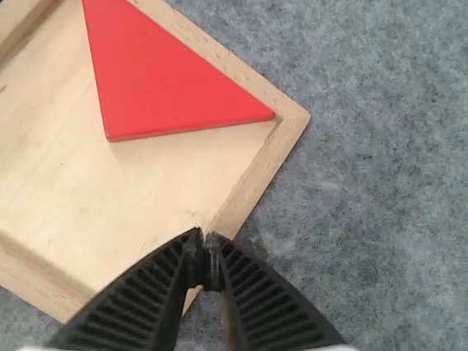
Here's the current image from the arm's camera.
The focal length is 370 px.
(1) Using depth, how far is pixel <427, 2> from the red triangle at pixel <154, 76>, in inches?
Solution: 5.8
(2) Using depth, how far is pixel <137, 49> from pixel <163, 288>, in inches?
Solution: 3.8
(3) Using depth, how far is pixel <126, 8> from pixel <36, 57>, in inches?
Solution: 1.6
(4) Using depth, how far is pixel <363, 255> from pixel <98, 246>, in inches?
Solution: 4.5
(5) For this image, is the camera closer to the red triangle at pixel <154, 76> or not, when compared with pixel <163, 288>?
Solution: no
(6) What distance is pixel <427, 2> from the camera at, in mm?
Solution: 192
